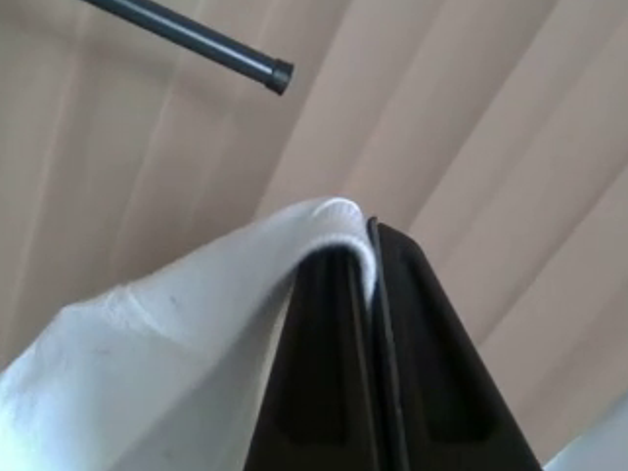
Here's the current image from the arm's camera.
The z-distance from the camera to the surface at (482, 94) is 68.6 centimeters.
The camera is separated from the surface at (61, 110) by 76.1 centimeters.
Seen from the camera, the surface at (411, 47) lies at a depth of 66.7 centimeters.
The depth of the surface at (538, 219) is 75.6 centimeters.
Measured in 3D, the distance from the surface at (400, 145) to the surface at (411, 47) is 11.1 centimeters.
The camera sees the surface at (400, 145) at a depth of 72.6 centimeters.
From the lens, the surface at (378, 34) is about 66.2 centimeters away.
